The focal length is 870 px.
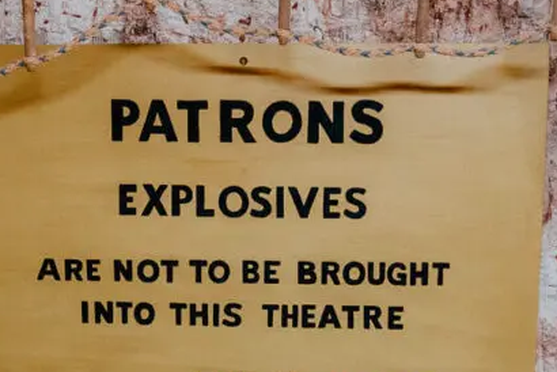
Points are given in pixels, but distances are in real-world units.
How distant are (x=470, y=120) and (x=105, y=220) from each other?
1.04 meters

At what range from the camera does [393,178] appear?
243 centimetres

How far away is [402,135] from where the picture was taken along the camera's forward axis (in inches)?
95.5

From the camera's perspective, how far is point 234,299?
243cm

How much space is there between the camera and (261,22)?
95.9 inches

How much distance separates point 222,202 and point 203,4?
1.78ft

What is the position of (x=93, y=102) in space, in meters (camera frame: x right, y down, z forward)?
(-0.51, -0.23, 2.40)

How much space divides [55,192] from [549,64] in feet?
4.57

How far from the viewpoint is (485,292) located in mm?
2437

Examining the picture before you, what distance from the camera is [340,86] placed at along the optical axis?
2.41m

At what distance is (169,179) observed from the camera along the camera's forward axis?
2416mm

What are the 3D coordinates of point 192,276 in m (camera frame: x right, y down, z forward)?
(-0.24, 0.26, 2.43)

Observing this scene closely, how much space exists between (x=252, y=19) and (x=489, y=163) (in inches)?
29.9

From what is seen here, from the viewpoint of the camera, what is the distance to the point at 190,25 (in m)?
2.42

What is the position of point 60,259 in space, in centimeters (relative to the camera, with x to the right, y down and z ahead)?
(-62, 21, 241)

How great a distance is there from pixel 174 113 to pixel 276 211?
39cm

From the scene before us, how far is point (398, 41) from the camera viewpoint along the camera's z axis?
2.46m

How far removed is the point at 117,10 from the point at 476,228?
1.16 meters
